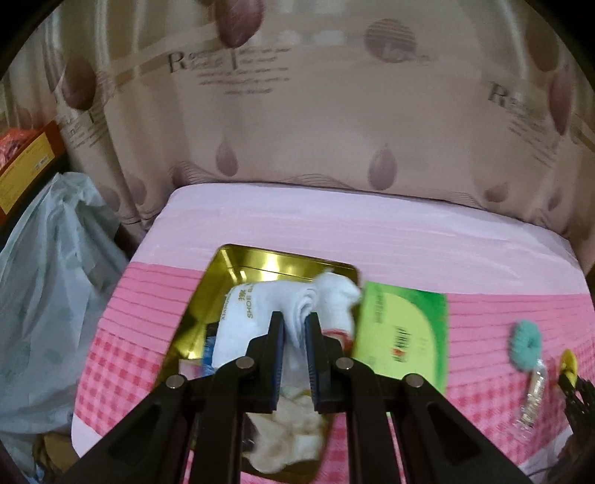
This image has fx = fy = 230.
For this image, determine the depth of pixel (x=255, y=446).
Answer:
Approx. 120 millimeters
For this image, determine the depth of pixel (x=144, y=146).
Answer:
Approx. 338 millimeters
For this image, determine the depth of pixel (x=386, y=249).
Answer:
Approx. 325 millimeters
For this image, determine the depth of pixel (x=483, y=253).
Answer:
Approx. 307 millimeters
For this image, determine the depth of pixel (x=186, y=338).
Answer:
Approx. 225 millimeters
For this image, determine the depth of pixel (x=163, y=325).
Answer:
Approx. 262 millimeters
